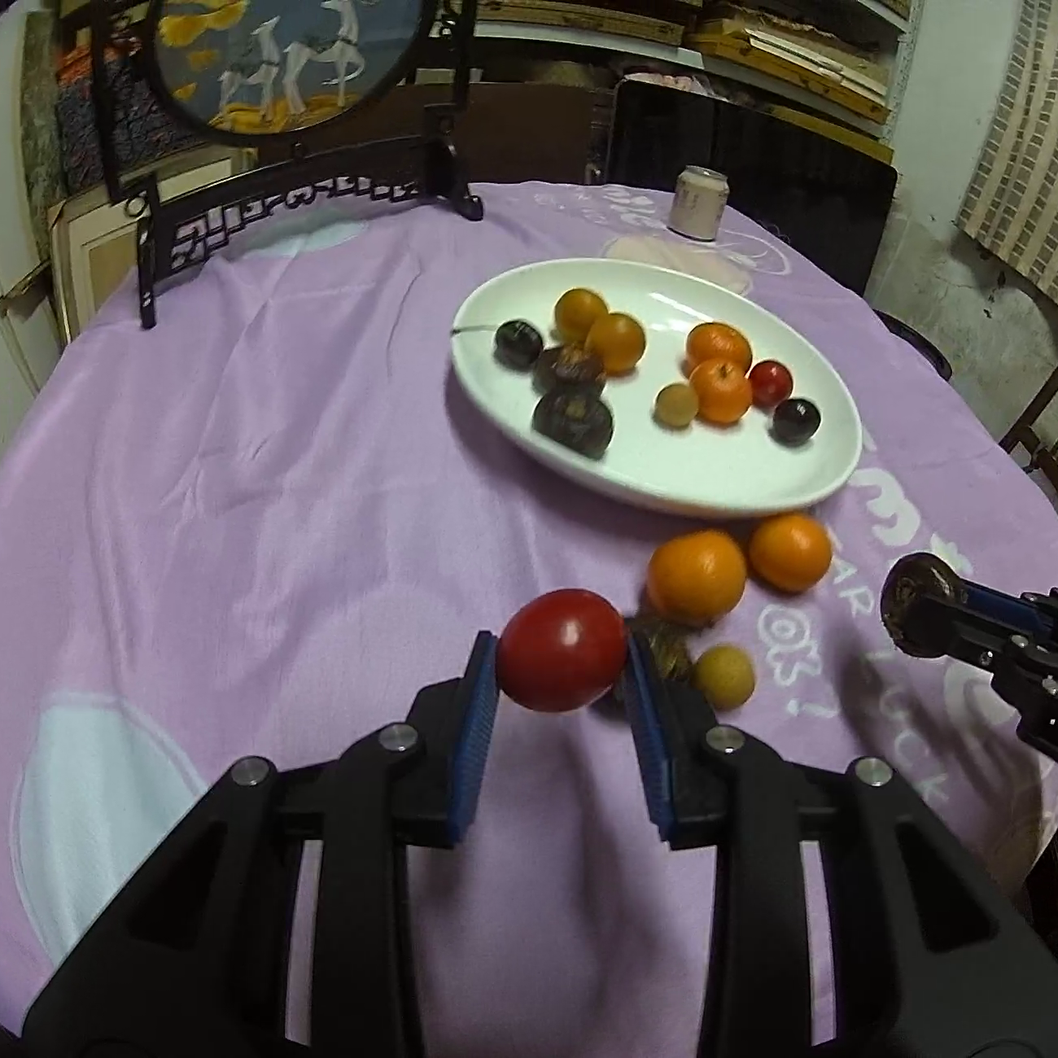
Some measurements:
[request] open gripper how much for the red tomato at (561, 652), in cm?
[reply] 2.8cm
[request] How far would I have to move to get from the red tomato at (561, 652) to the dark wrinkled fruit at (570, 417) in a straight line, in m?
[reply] 0.152m
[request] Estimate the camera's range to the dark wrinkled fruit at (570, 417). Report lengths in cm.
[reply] 23.4cm
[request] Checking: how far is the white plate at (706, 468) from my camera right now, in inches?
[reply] 10.2in
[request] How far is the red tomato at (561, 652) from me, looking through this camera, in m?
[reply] 0.102m
